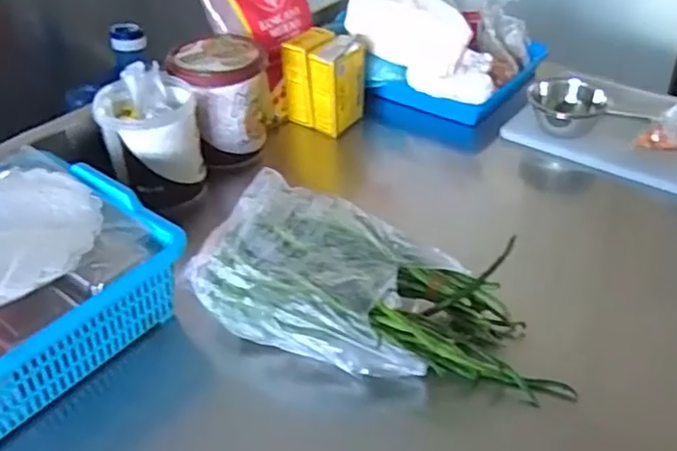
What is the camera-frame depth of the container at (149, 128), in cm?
80.2
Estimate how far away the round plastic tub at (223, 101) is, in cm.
89.1
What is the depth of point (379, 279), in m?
0.60
